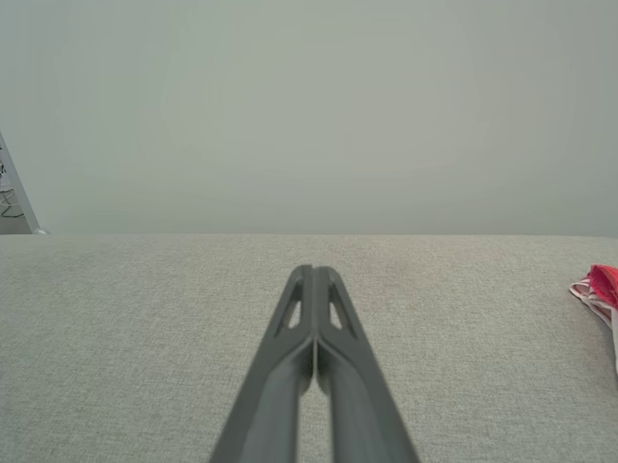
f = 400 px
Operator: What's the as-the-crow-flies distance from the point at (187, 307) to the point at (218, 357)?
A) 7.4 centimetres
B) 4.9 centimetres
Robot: A
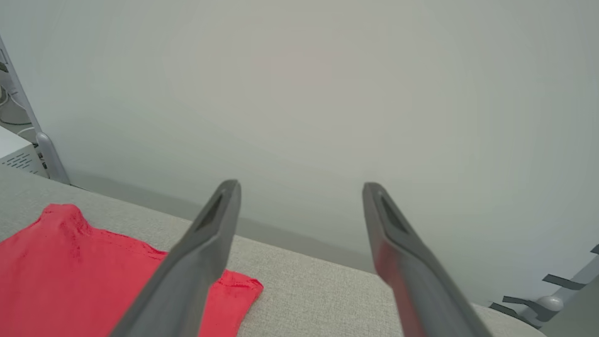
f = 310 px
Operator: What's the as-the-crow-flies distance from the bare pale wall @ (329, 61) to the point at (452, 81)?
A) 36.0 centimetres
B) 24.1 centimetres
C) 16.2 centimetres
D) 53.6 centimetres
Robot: C
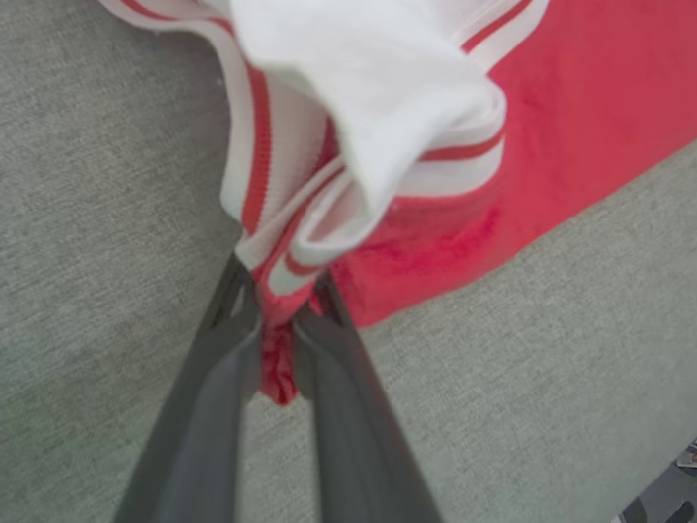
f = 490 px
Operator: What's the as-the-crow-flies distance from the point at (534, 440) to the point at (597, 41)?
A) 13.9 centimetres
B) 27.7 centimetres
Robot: A
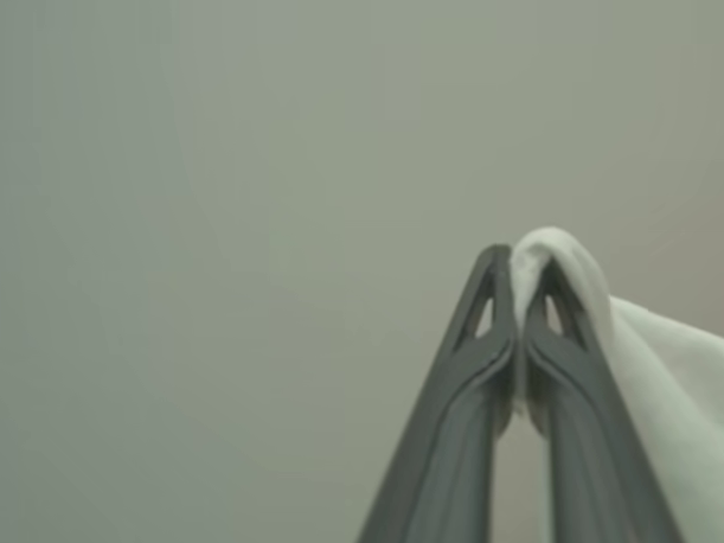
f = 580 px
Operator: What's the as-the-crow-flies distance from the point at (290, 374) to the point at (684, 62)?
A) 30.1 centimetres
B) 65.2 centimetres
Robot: A
